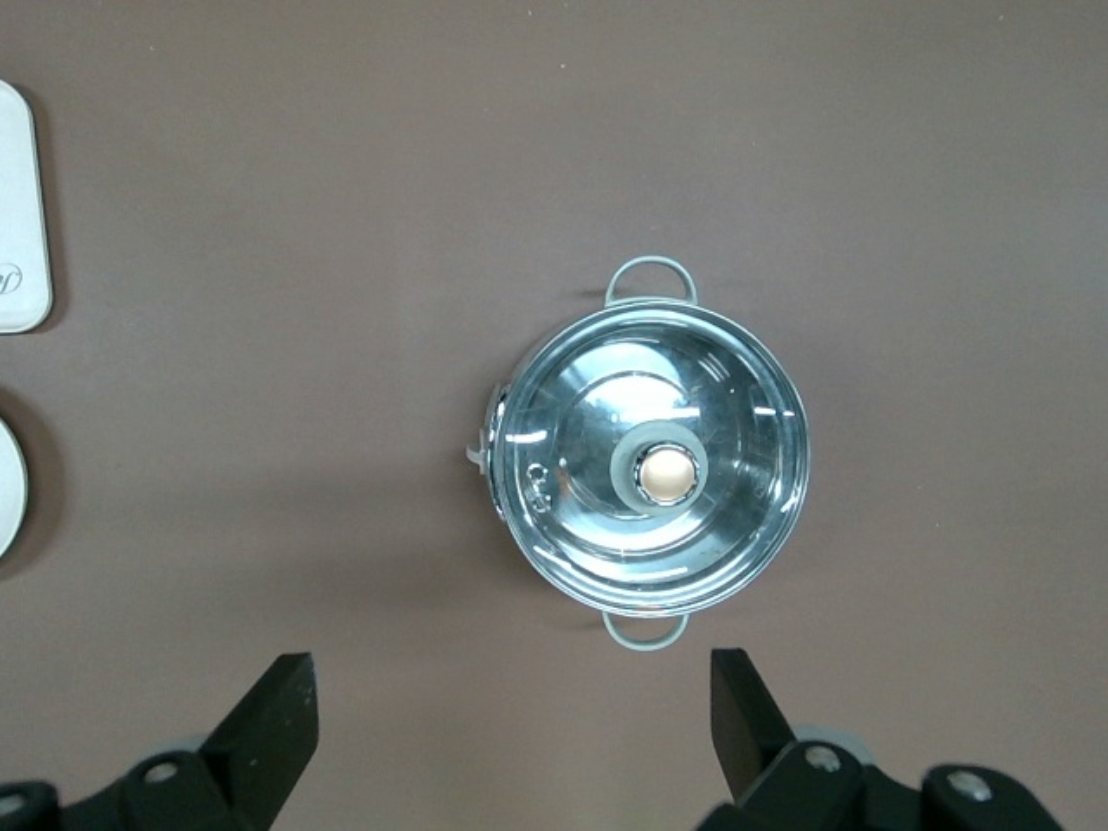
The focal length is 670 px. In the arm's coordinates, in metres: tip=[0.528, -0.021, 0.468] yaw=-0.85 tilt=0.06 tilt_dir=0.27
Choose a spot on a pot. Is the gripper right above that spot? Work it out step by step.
Pot: at (641, 454)
Where the gripper would land: (529, 461)
Error right in the image ≈ 0.080 m
Error up in the image ≈ 0.014 m
Image right, in the arm's axes = (cos(yaw), sin(yaw)) = (cos(-0.85), sin(-0.85)) = (0.660, -0.751)
Image up, in the arm's axes = (-sin(yaw), cos(yaw)) = (0.751, 0.660)
Move = error right × image right + error up × image up = 0.080 × (0.660, -0.751) + 0.014 × (0.751, 0.660) = (0.063, -0.051) m
New position = tip + move = (0.528, -0.021) + (0.063, -0.051) = (0.591, -0.072) m
Length of the move = √(0.063² + (-0.051)²) = 0.081 m
Lined up (within 0.02 m)? 0.081 ≥ 0.02, so no
